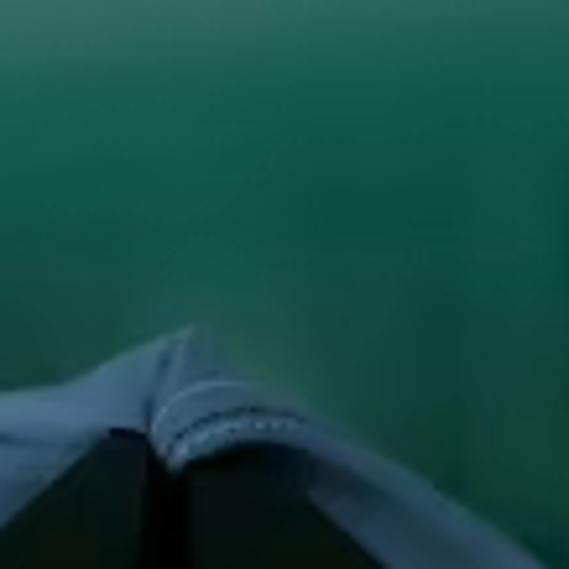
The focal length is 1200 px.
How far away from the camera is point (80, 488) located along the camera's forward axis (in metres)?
0.135

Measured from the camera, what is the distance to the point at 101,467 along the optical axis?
0.142m

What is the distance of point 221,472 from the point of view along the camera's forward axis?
0.472 ft

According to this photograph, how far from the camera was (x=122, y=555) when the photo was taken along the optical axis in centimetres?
11.8
